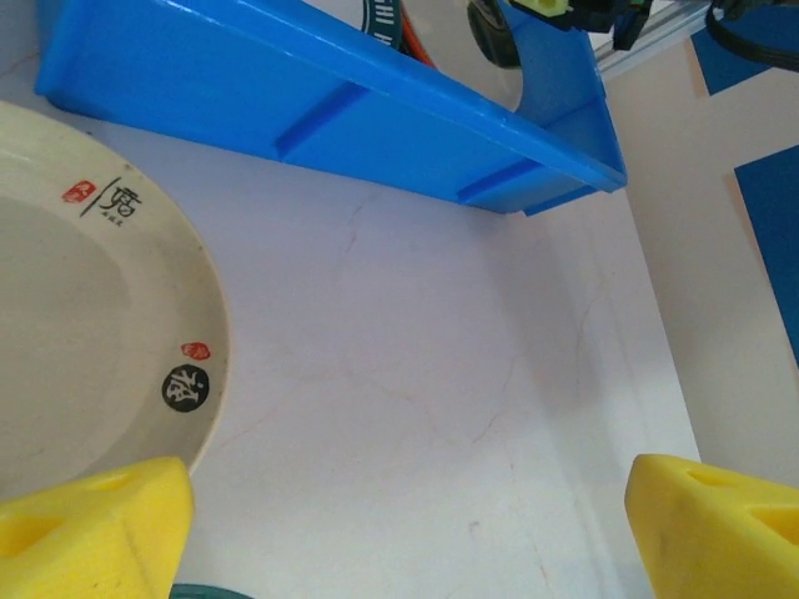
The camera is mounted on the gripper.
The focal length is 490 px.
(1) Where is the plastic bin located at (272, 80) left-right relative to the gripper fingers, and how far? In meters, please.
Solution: The lateral move that lines the hand up with the plastic bin located at (272, 80) is 0.049 m to the left.
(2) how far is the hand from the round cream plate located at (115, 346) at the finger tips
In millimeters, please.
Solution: The round cream plate located at (115, 346) lies roughly 133 mm from the fingertips.
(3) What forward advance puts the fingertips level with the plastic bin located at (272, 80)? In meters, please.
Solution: The plastic bin located at (272, 80) lies ahead of the gripper tips, along the gripper axis, by 0.127 m.
